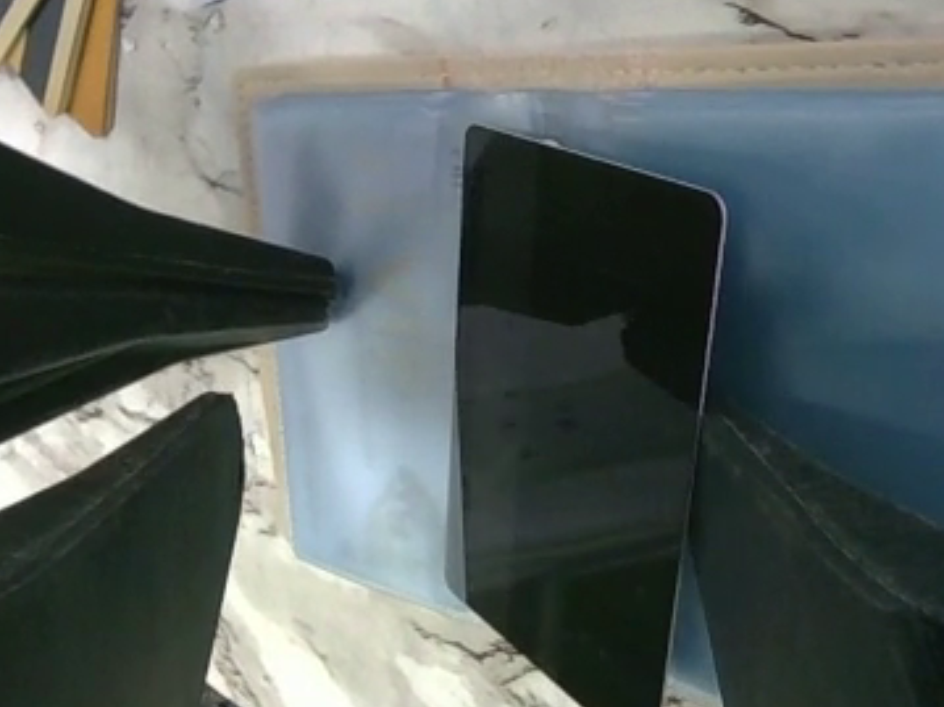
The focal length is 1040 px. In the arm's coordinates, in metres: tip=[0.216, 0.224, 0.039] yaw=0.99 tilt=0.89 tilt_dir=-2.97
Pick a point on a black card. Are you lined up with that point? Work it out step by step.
Black card: at (590, 261)
Going straight down, the gripper lands at: (514, 392)
Offset right in the image ≈ 0.013 m
Offset up in the image ≈ 0.023 m
Image right, in the arm's axes = (cos(yaw), sin(yaw)) = (cos(0.99), sin(0.99)) = (0.549, 0.836)
Image up, in the arm's axes = (-sin(yaw), cos(yaw)) = (-0.836, 0.549)
Move = offset right * image right + offset up * image up = 0.013 * (0.549, 0.836) + 0.023 * (-0.836, 0.549) = (-0.012, 0.023) m
Goal = tip + move = (0.216, 0.224) + (-0.012, 0.023) = (0.204, 0.247) m
Length of the move = sqrt((-0.012)^2 + 0.023^2) = 0.026 m
Lined up (within 0.02 m)? 0.026 >= 0.02, so no
